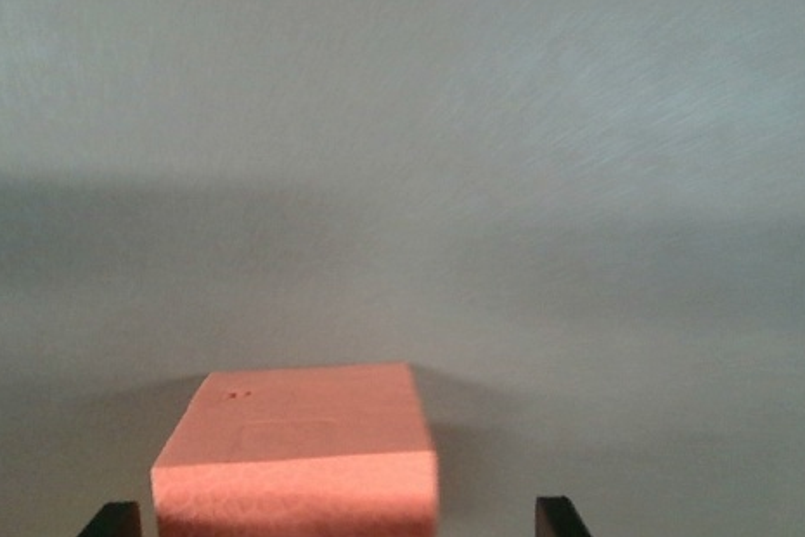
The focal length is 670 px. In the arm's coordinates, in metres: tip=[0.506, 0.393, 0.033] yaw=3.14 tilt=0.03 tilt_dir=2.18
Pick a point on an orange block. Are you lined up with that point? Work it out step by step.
Orange block: pixel (298, 524)
Going straight down, the gripper lands at: (340, 508)
Error right in the image ≈ -0.008 m
Error up in the image ≈ 0.010 m (measured in the arm's xy plane; from this camera angle, the point appears below the landing spot)
Image right, in the arm's axes = (cos(yaw), sin(yaw)) = (cos(3.14), sin(3.14)) = (-1.000, 0.002)
Image up, in the arm's axes = (-sin(yaw), cos(yaw)) = (-0.002, -1.000)
Move = error right * image right + error up * image up = -0.008 * (-1.000, 0.002) + 0.010 * (-0.002, -1.000) = (0.008, -0.010) m
Target = tip + move = (0.506, 0.393) + (0.008, -0.010) = (0.514, 0.383) m
Distance to move = sqrt(0.008^2 + (-0.010)^2) = 0.013 m
Lined up (within 0.02 m)? 0.013 < 0.02, so yes
